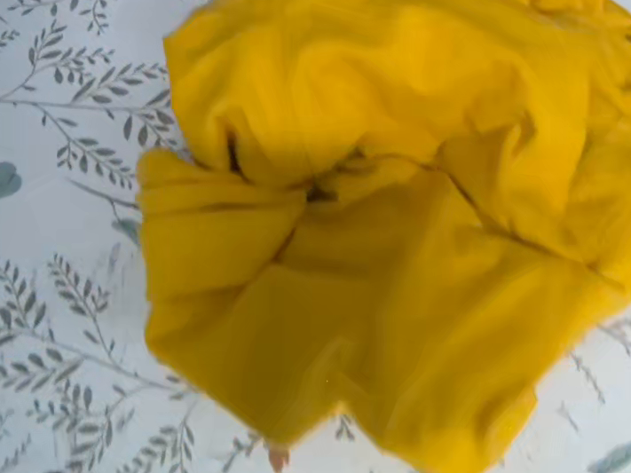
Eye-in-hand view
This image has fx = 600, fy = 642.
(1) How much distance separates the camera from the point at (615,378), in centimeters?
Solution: 23 centimeters.
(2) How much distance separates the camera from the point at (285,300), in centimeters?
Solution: 20 centimeters.
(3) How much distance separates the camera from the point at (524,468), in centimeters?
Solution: 23 centimeters.
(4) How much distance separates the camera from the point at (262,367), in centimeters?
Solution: 20 centimeters.
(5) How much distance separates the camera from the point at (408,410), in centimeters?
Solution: 19 centimeters.
